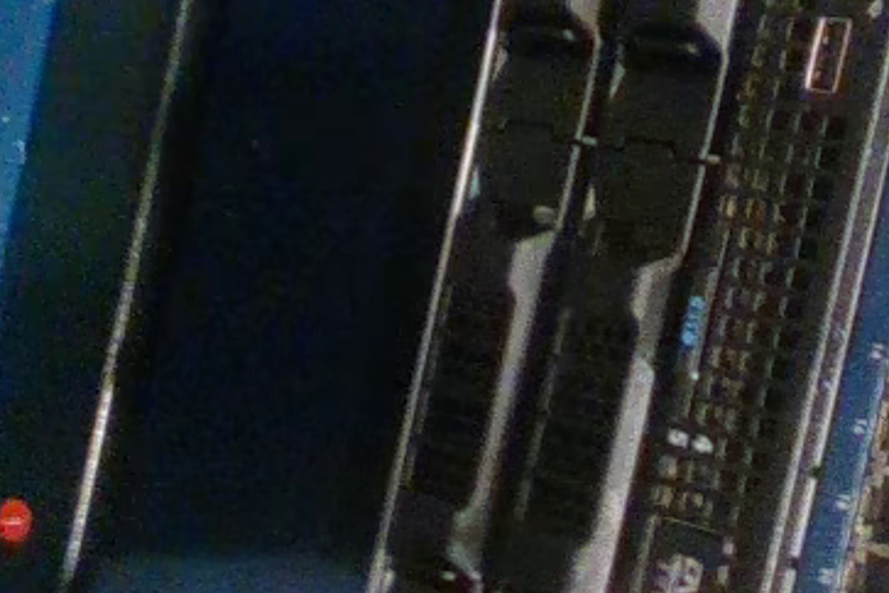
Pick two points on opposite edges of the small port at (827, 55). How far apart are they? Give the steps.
True size ≈ 1.3 cm
Opposite edges: (821, 91), (835, 19)
Apparent size = √((835 - 821)² + (91 - 19)²) = 73 px
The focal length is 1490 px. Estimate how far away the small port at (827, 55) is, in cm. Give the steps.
Distance from the camera = focal length · true size / apparent size = 1490 · 1.3 / 73 = 26.5 cm
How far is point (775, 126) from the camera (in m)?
0.28
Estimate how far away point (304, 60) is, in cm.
39.9
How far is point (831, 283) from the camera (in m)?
0.27
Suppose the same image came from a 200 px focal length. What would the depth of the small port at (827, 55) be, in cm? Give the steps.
Distance from the camera = focal length · true size / apparent size = 200 · 1.3 / 73 = 3.6 cm
